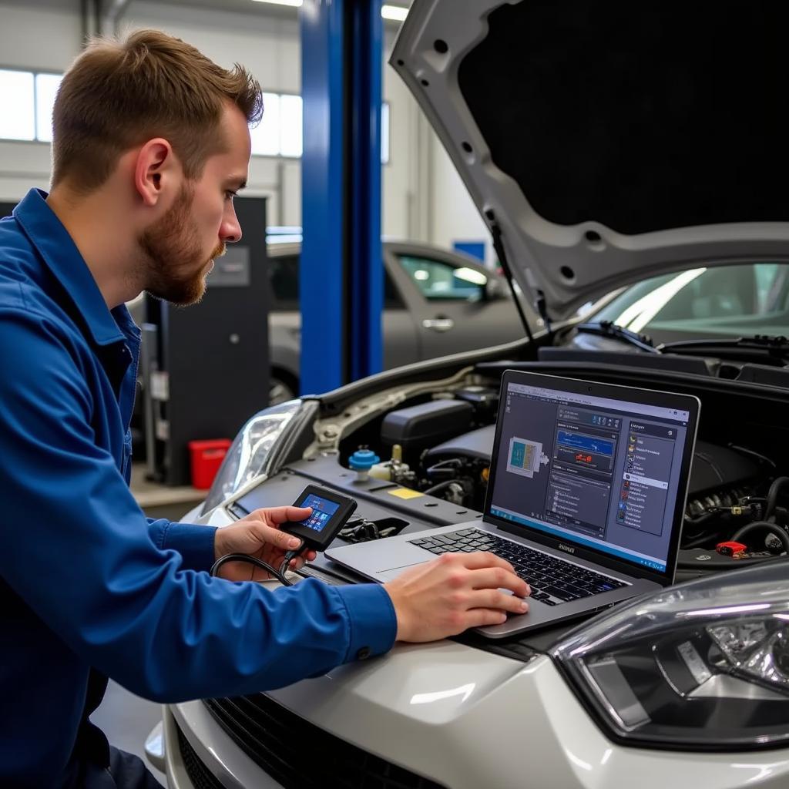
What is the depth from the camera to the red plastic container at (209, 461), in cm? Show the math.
Edges: (207, 439), (207, 490)
Actual span parallel to the image plane ≈ 27.4 cm
Span in the image = 490 − 439 = 51 px
Focal length ≈ 880 px
Distance = focal length × actual span / span in the image = 880 × 27.4 / 51 = 472.8 cm
